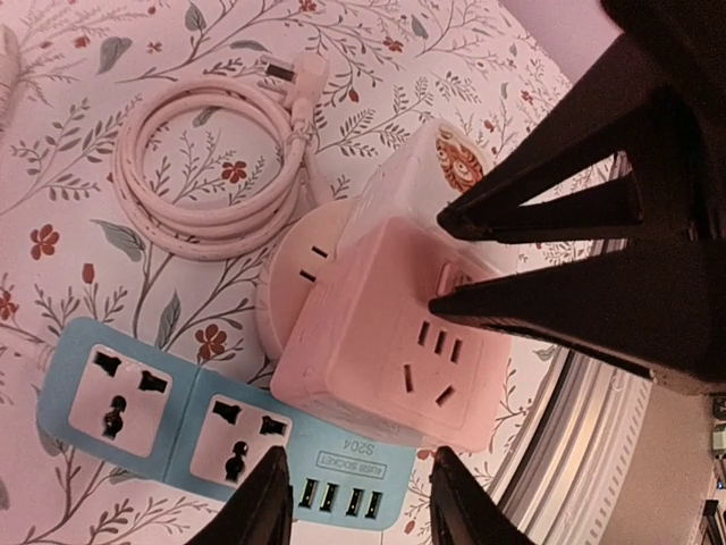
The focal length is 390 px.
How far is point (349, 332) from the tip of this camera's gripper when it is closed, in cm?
3.6

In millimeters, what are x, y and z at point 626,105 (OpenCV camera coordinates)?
(51, -31, 58)

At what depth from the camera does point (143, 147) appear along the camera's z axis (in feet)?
0.55

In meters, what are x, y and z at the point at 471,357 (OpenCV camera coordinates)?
(0.034, 0.027, 0.111)

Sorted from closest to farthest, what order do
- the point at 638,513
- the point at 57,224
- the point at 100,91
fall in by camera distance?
the point at 57,224
the point at 100,91
the point at 638,513

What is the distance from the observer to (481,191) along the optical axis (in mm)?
96

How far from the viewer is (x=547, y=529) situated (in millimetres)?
220

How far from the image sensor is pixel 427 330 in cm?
10.7

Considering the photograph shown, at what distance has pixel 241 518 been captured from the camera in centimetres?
6.1

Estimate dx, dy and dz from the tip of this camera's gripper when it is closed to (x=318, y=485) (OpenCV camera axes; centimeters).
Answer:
(-1.7, 3.7, 4.8)

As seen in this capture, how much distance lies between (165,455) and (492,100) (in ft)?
1.16

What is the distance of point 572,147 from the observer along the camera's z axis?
0.07 m

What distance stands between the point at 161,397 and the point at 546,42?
0.60m

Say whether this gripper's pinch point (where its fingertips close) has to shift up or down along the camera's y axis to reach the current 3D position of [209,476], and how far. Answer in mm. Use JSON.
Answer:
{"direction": "down", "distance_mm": 26}

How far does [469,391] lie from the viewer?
0.353 ft

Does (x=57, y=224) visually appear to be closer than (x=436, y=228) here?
No

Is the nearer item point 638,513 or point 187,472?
point 187,472

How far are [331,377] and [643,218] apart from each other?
97 millimetres

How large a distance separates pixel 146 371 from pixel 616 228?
0.16m

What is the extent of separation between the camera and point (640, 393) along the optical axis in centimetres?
31.4

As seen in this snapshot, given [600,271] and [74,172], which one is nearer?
[600,271]

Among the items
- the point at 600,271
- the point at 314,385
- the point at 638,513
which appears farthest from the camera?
the point at 638,513

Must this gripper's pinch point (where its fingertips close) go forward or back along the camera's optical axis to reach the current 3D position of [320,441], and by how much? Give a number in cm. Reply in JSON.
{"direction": "forward", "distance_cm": 5.3}

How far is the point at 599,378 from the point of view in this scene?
285 millimetres

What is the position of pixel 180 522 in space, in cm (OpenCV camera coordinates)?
(-8.1, 11.6, 13.6)

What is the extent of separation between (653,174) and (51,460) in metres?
0.23

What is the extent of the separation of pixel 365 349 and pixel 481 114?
0.27 meters
